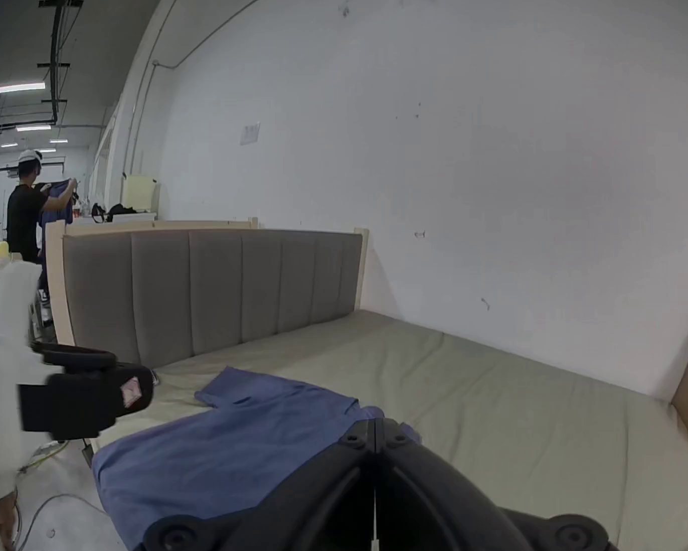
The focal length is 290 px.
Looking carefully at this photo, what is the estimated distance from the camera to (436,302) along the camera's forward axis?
1.164 meters

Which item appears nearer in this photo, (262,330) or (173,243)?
(173,243)

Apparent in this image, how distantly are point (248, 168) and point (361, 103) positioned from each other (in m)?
0.964

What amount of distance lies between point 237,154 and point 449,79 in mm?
1568

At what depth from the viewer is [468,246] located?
106.5 centimetres

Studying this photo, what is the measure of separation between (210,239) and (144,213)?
10.836 ft

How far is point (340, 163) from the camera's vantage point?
4.657 feet

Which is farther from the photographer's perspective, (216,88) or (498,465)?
(216,88)

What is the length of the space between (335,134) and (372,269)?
29.81 inches

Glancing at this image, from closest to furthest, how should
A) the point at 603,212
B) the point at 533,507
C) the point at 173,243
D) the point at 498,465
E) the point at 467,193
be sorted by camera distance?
the point at 533,507, the point at 498,465, the point at 173,243, the point at 603,212, the point at 467,193

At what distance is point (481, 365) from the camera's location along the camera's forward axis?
839 mm

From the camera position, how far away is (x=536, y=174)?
0.872 meters

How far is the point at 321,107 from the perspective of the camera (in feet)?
4.840

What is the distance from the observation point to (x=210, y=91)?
2319mm

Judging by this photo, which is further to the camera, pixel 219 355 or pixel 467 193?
pixel 467 193

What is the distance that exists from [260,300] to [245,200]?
1.284m

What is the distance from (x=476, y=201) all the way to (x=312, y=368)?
0.870 m

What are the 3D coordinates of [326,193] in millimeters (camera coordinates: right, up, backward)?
(-96, 437, -1484)

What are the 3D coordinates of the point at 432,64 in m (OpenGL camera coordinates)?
(0.380, 1.006, -1.070)

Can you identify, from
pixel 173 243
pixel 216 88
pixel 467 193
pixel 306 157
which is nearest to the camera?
pixel 173 243

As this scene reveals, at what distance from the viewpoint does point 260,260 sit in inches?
34.11

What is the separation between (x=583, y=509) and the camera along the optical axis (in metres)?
0.248

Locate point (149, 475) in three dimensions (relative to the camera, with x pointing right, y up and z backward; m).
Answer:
(-0.320, -0.299, -0.307)
